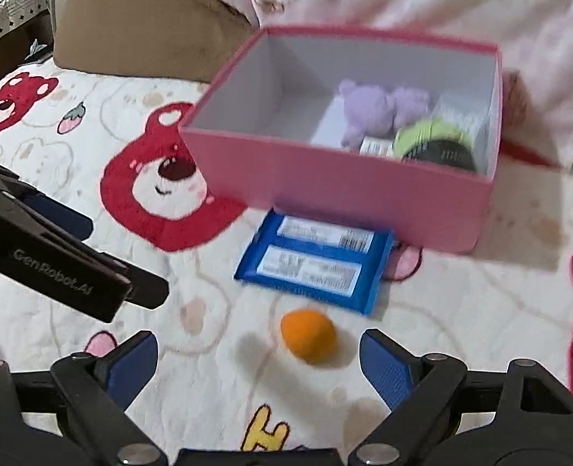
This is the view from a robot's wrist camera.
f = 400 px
Query: For the brown pillow at column 144, row 0 and the green yarn ball at column 437, row 141, whose distance to the camera is larger?
Result: the brown pillow
Query: Can you tell how far the blue packet at column 318, row 266 is from the camera, in inches? No need to be exact.
Result: 14 inches
Query: What is the distance between the camera and the purple plush at column 372, row 109, in inches? No need to be exact.
Result: 17 inches
Query: Guess how far the pink box at column 345, row 179 is from the lens. (in inches) No need to be exact.
Result: 13 inches
Query: In terms of depth, which comes first from the camera: the spot at pixel column 540, row 181 or the orange egg-shaped sponge at column 309, row 329?
Result: the orange egg-shaped sponge at column 309, row 329
Query: quick q: the spot at pixel column 112, row 191 farther from cam than the spot at pixel column 553, row 97?
Result: yes
Query: Camera distance of the spot at pixel column 46, row 263, in inches? No need to be exact.
Result: 5 inches
